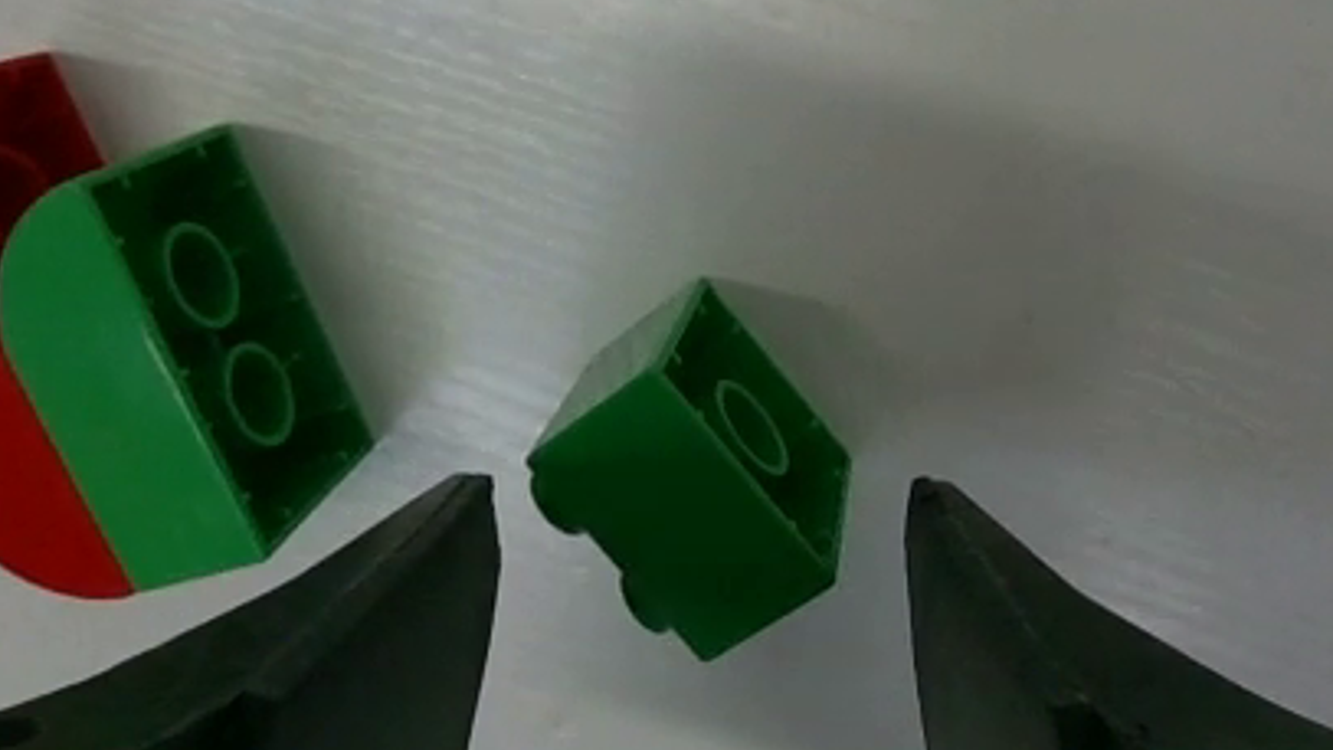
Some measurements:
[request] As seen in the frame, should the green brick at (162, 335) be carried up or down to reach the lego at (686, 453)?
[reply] Down.
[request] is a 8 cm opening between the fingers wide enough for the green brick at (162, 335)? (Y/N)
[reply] Y.
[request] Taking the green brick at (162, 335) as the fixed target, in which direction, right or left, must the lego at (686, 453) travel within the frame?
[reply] Left.
